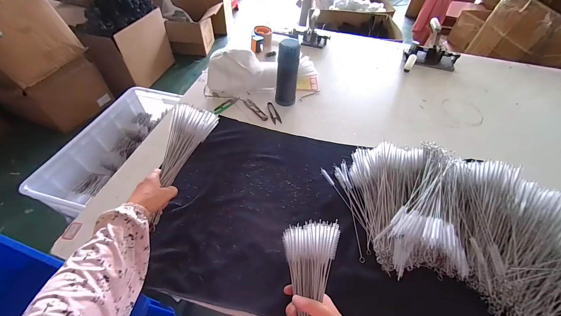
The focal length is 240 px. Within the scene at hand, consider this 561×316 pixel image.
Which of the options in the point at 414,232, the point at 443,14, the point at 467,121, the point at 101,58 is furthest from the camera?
the point at 443,14

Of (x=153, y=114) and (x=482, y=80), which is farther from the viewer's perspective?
(x=153, y=114)

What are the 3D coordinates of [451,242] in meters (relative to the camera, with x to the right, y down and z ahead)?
(0.309, 0.152, 0.434)

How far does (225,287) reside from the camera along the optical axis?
0.455 meters

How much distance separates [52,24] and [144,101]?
0.666 m

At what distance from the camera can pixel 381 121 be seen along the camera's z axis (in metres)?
0.783

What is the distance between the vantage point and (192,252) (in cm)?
49.4

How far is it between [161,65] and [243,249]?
6.395 feet

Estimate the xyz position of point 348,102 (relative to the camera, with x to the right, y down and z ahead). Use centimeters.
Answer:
(23.8, -19.4, 84.5)

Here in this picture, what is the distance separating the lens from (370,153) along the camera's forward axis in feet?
1.930

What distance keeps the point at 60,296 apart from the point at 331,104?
2.558 feet

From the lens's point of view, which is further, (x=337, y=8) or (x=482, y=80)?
(x=337, y=8)

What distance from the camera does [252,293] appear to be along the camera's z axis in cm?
45.2

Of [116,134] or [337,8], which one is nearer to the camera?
[116,134]

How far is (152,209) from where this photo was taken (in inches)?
16.81

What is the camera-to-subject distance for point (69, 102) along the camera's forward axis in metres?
1.496

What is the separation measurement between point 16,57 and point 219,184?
1378 millimetres

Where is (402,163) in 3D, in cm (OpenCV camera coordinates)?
(28.3, 1.2, 55.7)

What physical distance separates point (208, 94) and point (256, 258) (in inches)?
21.52

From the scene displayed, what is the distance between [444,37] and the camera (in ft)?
6.333

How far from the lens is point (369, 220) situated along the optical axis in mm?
535

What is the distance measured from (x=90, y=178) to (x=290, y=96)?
840mm

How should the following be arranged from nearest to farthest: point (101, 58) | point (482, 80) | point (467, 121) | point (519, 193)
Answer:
point (519, 193), point (467, 121), point (482, 80), point (101, 58)
